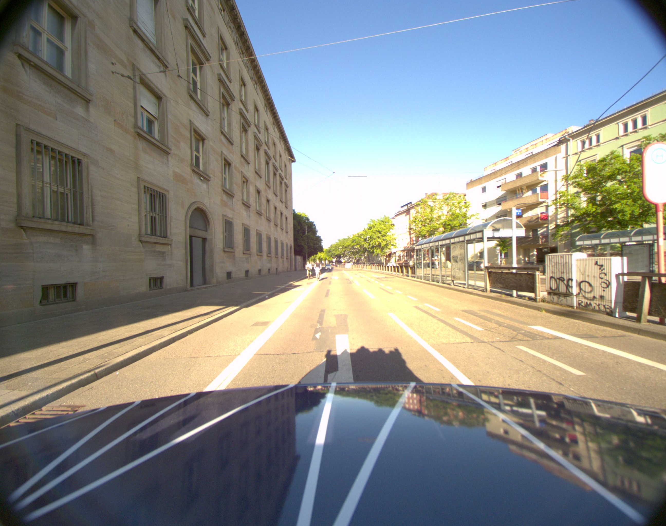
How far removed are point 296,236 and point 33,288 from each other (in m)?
45.8

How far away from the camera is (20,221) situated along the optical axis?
18.1 ft

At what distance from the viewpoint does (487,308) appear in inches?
305

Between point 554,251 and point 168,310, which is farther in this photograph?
point 554,251

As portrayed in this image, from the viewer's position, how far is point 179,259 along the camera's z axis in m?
11.2

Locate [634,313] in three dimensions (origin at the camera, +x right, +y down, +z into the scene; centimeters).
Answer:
(631, 100, 492)

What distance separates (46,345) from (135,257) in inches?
188

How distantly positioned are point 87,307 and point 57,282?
43.1 inches

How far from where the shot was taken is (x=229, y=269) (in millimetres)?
16315

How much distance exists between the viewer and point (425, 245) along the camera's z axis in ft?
51.2

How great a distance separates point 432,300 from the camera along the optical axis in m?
9.37

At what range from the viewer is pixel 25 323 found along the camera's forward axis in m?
5.59

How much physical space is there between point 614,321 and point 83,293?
45.2 feet

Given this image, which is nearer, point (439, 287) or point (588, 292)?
point (588, 292)

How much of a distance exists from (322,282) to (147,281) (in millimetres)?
12093

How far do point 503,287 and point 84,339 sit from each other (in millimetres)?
12164

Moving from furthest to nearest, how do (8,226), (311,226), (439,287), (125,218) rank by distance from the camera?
(311,226)
(439,287)
(125,218)
(8,226)

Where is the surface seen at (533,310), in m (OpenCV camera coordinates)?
(5.66, 1.28, 6.64)

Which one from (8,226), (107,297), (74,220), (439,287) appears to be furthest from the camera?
(439,287)

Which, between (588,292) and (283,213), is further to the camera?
(283,213)

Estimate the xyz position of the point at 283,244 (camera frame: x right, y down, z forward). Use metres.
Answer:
(-7.12, -3.02, 32.85)

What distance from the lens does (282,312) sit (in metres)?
8.20

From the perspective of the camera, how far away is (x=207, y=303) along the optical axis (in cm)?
937
